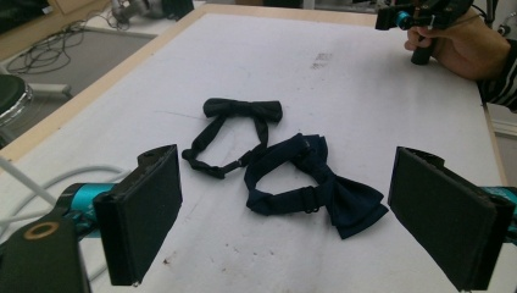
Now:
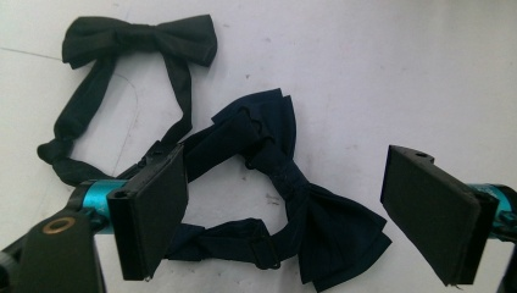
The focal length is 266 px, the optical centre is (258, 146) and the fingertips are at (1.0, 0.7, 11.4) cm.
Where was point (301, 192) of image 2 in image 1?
[331, 176]
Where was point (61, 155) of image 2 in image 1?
[192, 156]
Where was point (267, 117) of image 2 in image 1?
[310, 142]
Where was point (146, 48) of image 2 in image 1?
[244, 112]
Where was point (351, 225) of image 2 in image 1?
[361, 197]
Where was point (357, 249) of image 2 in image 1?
[365, 208]
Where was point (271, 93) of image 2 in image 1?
[312, 135]
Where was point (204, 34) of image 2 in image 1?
[276, 108]
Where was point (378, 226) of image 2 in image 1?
[378, 198]
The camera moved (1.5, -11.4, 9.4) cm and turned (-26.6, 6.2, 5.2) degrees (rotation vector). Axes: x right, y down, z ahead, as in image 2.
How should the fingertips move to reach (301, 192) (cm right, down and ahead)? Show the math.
Match in image 1: (331, 176)
Lens distortion: small
Corrected for the turn = (331, 176) rotated by (26.6, -6.2, -5.2) degrees = (301, 43)
Parallax in y = 43 - 192 = -149 px
Pixels from centre = 43 - 146 = -103 px
Depth = (focal length · move down - pixels from centre · move ahead) / parallax = (266 · (-11.4) - (-103) · 9.4) / (-149) = (-3032.4 - (-968.2)) / (-149) = -2064.2 / (-149) = 13.9 cm
Right of the camera = (x - centre x) · depth / focal length = (301 - 258) · 13.9 / 266 = 2.2 cm
Down from the camera = (y - centre y) · depth / focal length = (192 - 146) · 13.9 / 266 = 2.4 cm
From the fingertips = (right, down, depth) - fingertips = (2.2, 2.4, 13.9) - (1.0, 0.7, 11.4) = (1.2, 1.7, 2.5) cm
Is that point where the fingertips would close? no
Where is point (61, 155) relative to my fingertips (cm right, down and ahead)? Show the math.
Match in image 1: (192, 156)
Lens distortion: small
Corrected for the turn = (192, 156) rotated by (26.6, -6.2, -5.2) degrees = (147, 32)
Parallax in y = 32 - 155 = -123 px
Pixels from centre = 32 - 146 = -114 px
Depth = (focal length · move down - pixels from centre · move ahead) / parallax = (266 · (-11.4) - (-114) · 9.4) / (-123) = (-3032.4 - (-1071.6)) / (-123) = -1960.8 / (-123) = 15.9 cm
Right of the camera = (x - centre x) · depth / focal length = (61 - 258) · 15.9 / 266 = -11.8 cm
Down from the camera = (y - centre y) · depth / focal length = (155 - 146) · 15.9 / 266 = 0.5 cm
From the fingertips = (right, down, depth) - fingertips = (-11.8, 0.5, 15.9) - (1.0, 0.7, 11.4) = (-12.8, -0.2, 4.5) cm
Is that point where the fingertips would close? no
